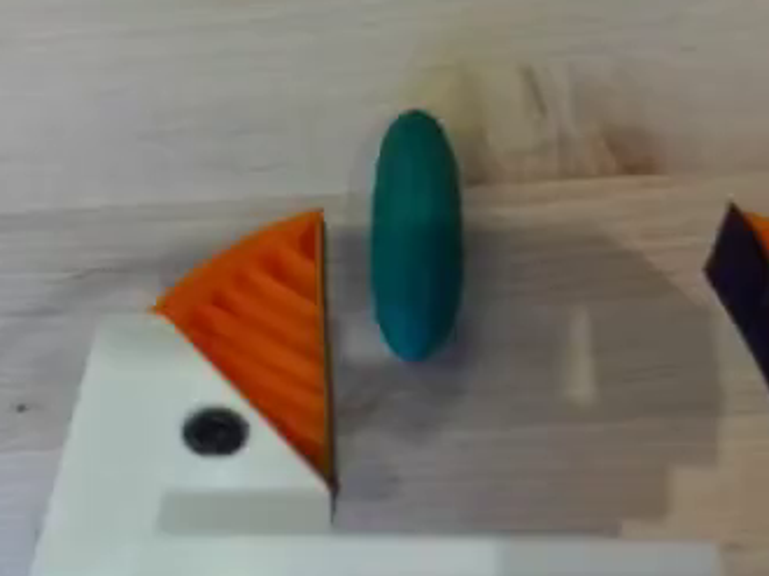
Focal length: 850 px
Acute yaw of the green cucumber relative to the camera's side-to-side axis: 90 deg
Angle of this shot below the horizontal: 81 deg
